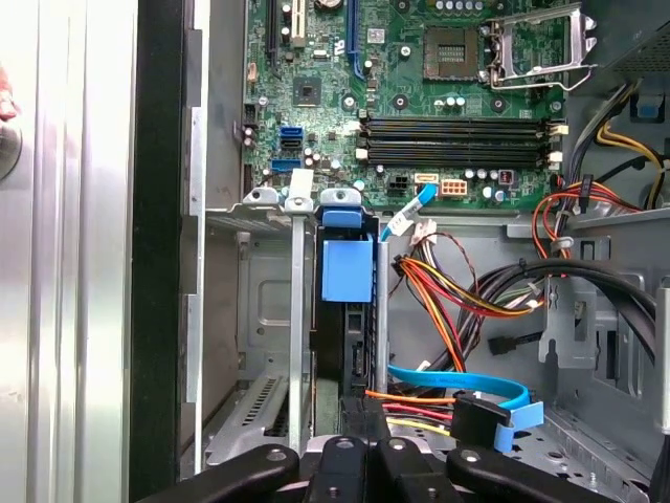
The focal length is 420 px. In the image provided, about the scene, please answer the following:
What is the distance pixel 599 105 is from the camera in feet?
1.06

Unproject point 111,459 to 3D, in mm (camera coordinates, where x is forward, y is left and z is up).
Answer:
(341, 186, -169)

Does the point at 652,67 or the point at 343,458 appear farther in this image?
the point at 652,67

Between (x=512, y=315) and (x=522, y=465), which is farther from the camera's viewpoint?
(x=512, y=315)

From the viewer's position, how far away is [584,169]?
1.062 ft

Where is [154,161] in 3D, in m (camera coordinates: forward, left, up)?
(0.162, 0.071, 0.037)

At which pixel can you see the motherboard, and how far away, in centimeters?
[419, 83], 31.7 centimeters

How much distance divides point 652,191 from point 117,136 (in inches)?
16.07

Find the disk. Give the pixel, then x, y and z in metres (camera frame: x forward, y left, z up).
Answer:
(348, 284), at (0.177, -0.006, -0.012)

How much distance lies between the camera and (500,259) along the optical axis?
326 mm

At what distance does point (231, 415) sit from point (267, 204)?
0.13m

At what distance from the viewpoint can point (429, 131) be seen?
12.20 inches

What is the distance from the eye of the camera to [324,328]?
18.1 cm

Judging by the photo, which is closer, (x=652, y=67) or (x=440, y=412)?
(x=440, y=412)

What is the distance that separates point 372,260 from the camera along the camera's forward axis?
17.8 centimetres

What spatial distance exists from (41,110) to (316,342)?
12.87 inches

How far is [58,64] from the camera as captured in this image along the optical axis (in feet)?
1.12

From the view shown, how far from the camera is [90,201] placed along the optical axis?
0.34 metres

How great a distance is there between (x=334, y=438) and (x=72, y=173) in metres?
0.33
